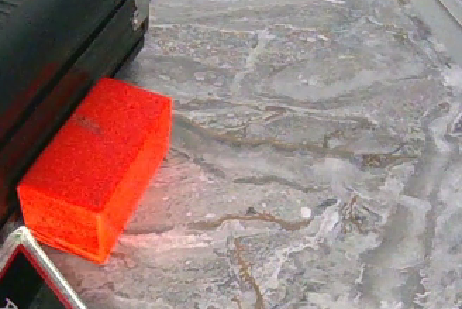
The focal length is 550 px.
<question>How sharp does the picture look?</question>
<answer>Slightly soft and grainy</answer>
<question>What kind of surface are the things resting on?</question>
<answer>A grey, marble-patterned surface with brownish veins</answer>
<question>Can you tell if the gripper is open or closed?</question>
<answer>No, I can't clearly tell from this view whether the gripper is open or closed.</answer>
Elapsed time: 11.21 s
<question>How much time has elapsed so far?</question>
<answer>The elapsed time is 11.21 seconds.</answer>
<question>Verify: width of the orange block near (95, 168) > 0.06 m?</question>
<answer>No.</answer>
